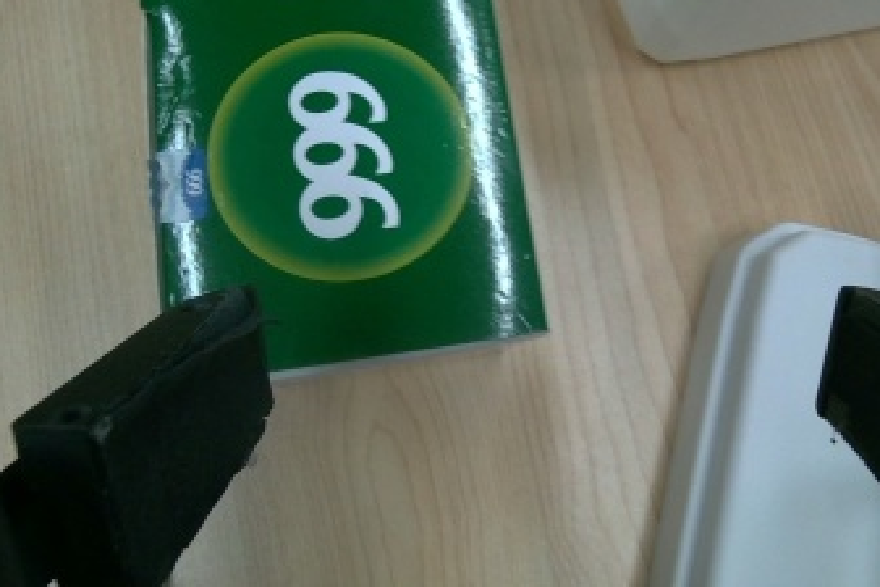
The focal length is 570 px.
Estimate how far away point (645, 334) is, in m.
0.196
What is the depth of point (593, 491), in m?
0.185
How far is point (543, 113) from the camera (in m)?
0.206
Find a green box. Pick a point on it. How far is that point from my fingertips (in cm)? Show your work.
Where the fingertips would meet: pixel (541, 305), depth ~ 11.2 cm
Green box: pixel (336, 187), depth ~ 11.6 cm
Ahead = object depth - fingertip depth = 11.6 - 11.2 = 0.4 cm
Right of the fingertips ~ -4.1 cm
Down from the fingertips ~ -2.4 cm
Straight-line distance = sqrt(ahead**2 + right**2 + down**2) = sqrt(0.4**2 + (-4.1)**2 + (-2.4)**2) = 4.8 cm
